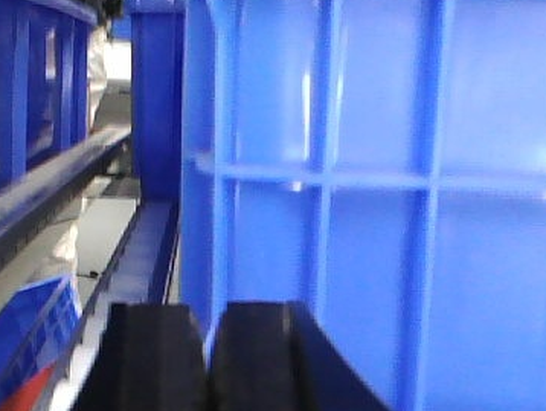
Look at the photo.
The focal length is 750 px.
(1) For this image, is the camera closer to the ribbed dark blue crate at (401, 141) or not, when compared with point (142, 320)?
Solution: No
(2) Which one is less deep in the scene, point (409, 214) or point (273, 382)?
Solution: Point (273, 382)
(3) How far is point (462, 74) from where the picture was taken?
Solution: 20.4 cm
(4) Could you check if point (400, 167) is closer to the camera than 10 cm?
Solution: No
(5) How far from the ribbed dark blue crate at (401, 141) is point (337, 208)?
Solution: 2.6 cm
